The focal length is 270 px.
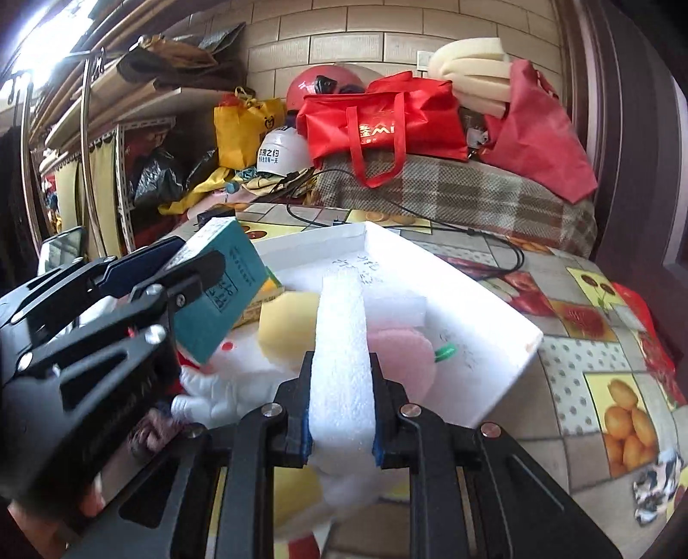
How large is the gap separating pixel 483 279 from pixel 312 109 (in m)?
0.55

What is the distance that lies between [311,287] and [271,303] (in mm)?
96

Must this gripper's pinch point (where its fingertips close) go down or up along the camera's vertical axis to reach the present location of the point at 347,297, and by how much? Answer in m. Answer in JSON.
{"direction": "up", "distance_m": 0.034}

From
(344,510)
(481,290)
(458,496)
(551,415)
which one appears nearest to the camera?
(458,496)

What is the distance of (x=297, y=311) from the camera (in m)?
0.17

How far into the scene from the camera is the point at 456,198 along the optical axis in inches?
21.28

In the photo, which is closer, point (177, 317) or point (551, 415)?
point (177, 317)

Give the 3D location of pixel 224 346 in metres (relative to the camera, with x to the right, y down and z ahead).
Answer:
(-0.094, 0.045, 0.196)

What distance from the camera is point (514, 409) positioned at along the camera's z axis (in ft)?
0.51

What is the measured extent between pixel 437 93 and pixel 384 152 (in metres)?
0.20

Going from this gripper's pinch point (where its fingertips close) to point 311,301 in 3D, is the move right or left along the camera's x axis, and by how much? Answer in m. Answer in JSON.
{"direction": "left", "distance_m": 0.021}

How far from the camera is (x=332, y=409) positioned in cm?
7.7

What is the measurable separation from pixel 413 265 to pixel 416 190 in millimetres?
363

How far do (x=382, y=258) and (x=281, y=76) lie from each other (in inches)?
36.81

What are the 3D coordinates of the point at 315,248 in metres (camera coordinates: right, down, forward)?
(-0.030, -0.051, 0.310)

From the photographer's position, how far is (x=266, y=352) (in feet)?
0.56

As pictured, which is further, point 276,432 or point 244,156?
point 244,156

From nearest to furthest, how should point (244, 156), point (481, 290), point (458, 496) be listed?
1. point (458, 496)
2. point (481, 290)
3. point (244, 156)

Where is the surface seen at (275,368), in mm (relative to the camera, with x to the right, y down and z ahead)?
(-47, 56, 182)

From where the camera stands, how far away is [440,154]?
522 mm

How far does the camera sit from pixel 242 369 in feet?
0.58

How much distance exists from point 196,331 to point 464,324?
0.711 ft

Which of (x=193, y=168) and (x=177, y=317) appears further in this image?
(x=193, y=168)

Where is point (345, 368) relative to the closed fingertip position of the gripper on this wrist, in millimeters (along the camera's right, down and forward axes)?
(1, -10, -40)

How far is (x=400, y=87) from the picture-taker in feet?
1.57

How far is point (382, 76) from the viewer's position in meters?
0.59

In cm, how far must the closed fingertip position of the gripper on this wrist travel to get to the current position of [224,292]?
7.5
